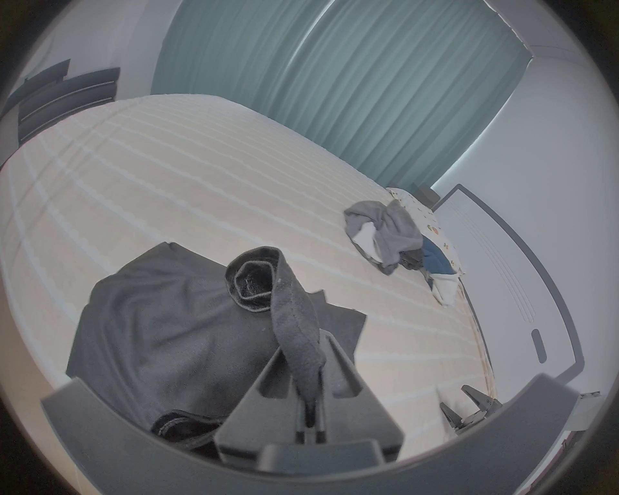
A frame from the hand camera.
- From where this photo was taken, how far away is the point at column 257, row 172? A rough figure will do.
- Around 41 centimeters
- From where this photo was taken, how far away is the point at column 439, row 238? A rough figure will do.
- Around 75 centimeters
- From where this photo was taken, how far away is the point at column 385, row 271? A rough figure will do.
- Around 41 centimeters
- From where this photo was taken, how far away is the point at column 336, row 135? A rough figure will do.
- Around 128 centimeters
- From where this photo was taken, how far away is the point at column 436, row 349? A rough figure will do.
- Around 33 centimeters
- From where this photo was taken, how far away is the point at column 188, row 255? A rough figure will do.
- Around 19 centimeters
